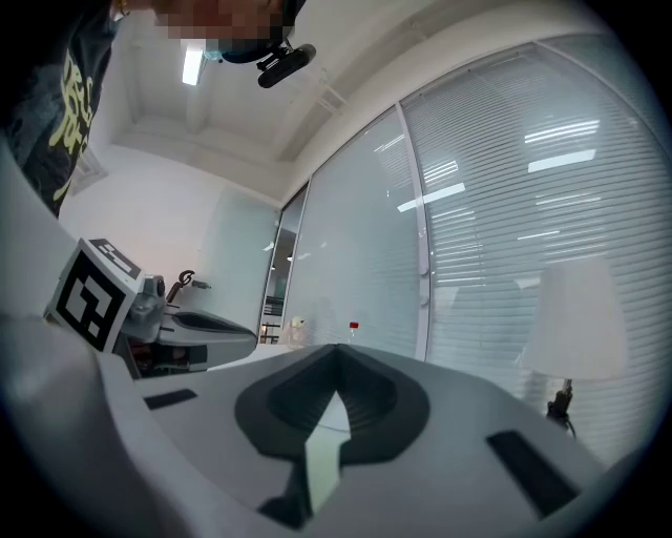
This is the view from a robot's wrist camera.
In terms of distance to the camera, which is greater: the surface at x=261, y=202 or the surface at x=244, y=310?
surface at x=261, y=202
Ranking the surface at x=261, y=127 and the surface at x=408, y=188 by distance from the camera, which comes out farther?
surface at x=261, y=127
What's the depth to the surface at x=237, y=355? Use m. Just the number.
0.14
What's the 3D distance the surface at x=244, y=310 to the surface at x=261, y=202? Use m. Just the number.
1.40
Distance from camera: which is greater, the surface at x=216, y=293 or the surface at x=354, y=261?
surface at x=216, y=293
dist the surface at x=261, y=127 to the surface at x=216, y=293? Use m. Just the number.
2.25
